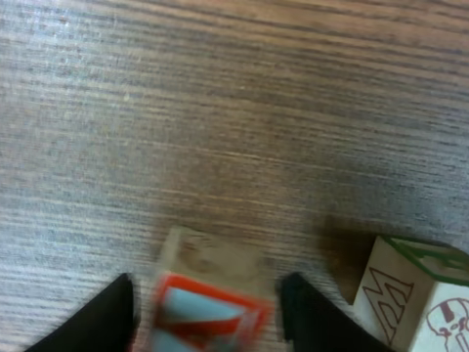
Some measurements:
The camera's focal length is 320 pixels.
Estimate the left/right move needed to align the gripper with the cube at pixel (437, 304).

59 mm right.

